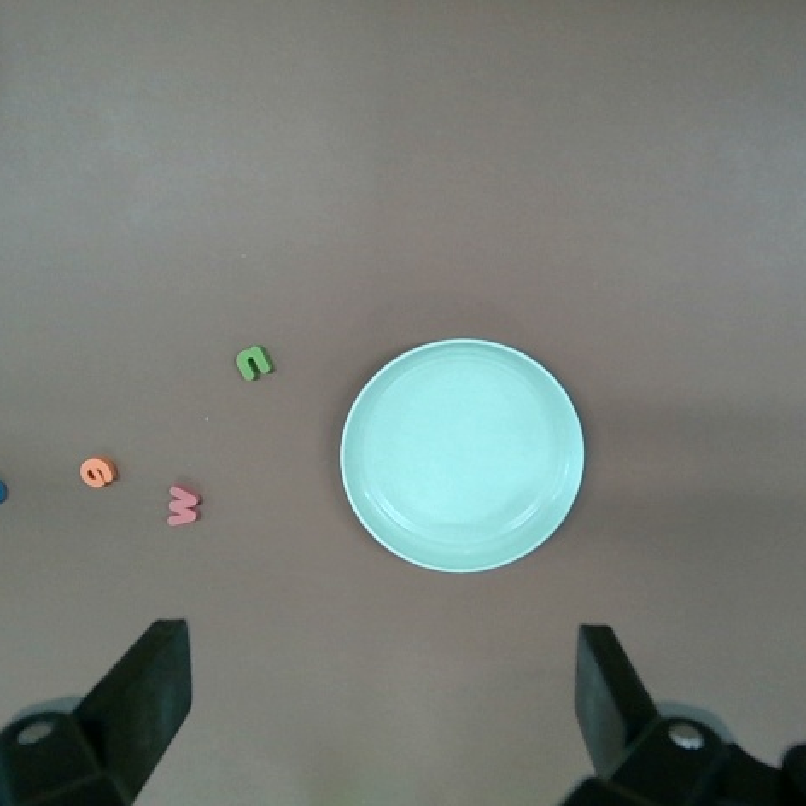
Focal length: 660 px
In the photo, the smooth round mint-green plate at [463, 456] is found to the right of the gripper.
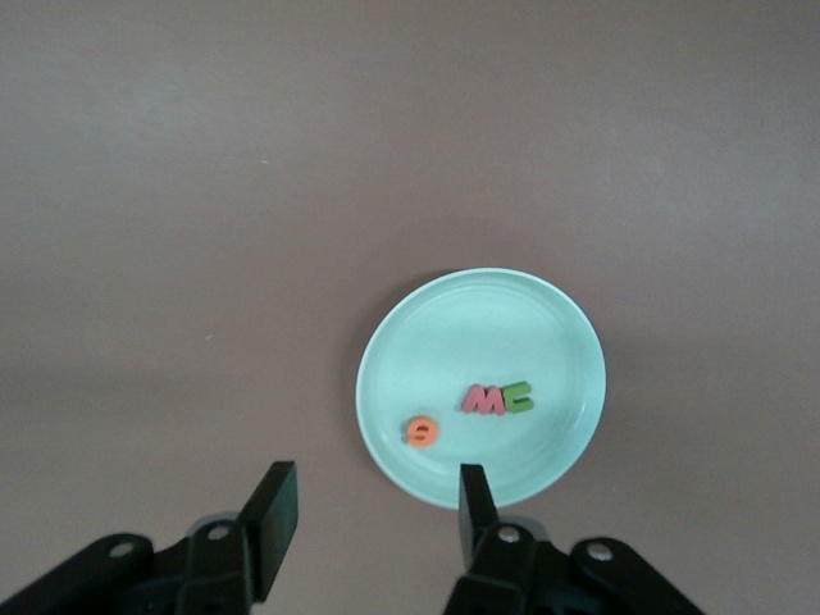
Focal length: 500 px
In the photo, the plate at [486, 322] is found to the right of the gripper.
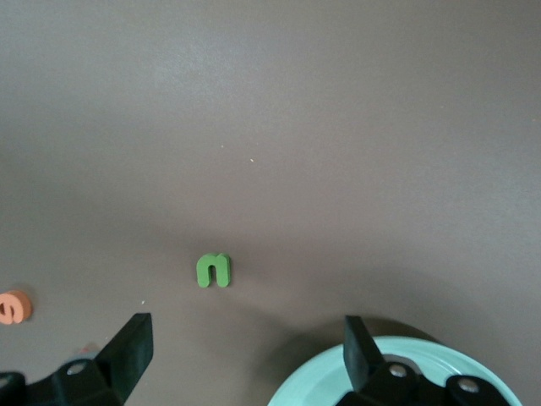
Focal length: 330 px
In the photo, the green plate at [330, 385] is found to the right of the gripper.
